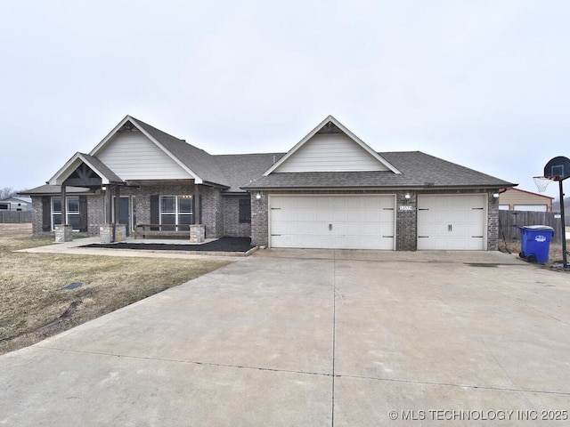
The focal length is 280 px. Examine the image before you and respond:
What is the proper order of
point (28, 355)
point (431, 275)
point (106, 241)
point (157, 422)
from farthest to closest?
point (106, 241)
point (431, 275)
point (28, 355)
point (157, 422)

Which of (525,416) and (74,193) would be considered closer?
(525,416)

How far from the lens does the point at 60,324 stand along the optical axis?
14.6 ft

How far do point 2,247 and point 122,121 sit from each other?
791cm

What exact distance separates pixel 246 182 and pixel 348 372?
14.7 m

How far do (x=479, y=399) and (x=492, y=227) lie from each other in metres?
11.8

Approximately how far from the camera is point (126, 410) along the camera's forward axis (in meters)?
2.44

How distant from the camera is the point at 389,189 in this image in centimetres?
1186

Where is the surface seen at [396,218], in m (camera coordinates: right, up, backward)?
(4.82, -0.21, -12.21)

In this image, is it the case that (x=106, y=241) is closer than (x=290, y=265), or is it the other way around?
(x=290, y=265)

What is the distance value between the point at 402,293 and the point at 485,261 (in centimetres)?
600

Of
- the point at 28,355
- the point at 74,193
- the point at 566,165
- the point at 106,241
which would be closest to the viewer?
the point at 28,355

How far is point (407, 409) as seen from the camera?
2.49 meters

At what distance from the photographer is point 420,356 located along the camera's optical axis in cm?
342

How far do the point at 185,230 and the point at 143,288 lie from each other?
975 cm

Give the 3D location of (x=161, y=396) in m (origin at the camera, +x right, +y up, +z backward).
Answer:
(-1.15, -1.70, -2.64)

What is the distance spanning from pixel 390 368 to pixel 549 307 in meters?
4.34

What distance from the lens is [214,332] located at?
4.07m

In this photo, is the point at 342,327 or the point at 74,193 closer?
the point at 342,327

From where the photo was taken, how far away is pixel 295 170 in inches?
539

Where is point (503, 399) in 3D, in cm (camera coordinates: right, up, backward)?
(201, -172, -261)

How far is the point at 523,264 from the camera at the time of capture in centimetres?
974

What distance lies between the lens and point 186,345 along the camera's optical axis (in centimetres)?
366
